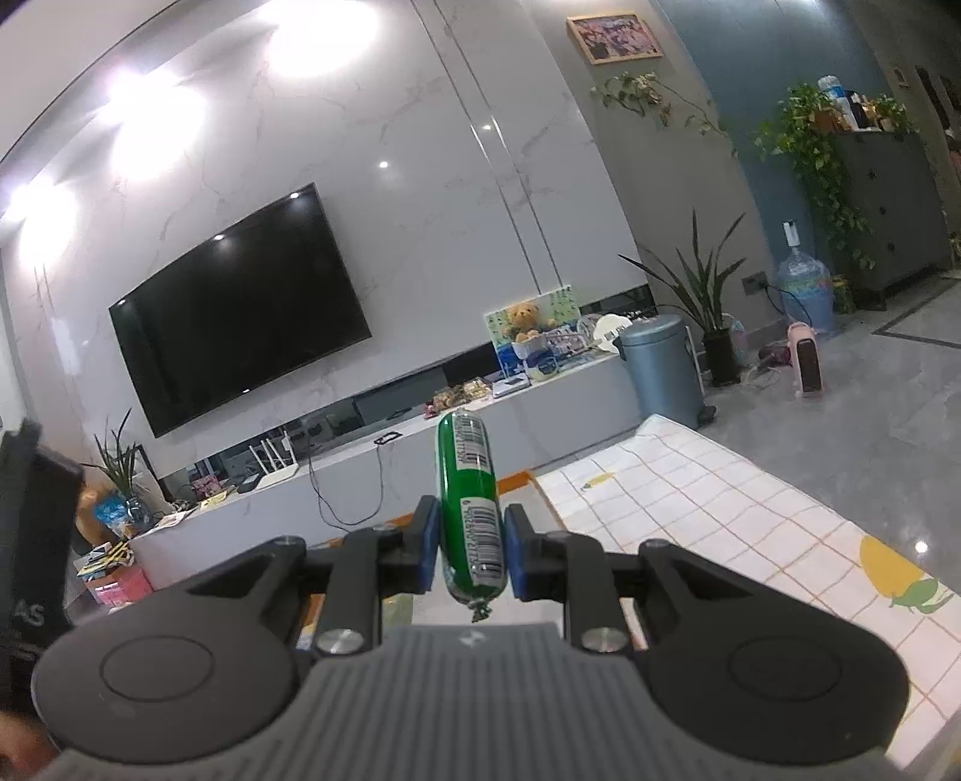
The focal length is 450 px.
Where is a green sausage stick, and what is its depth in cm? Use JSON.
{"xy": [475, 573], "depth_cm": 11.4}
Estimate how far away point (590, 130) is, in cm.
166.3
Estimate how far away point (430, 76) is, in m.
1.564
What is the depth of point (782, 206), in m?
1.736
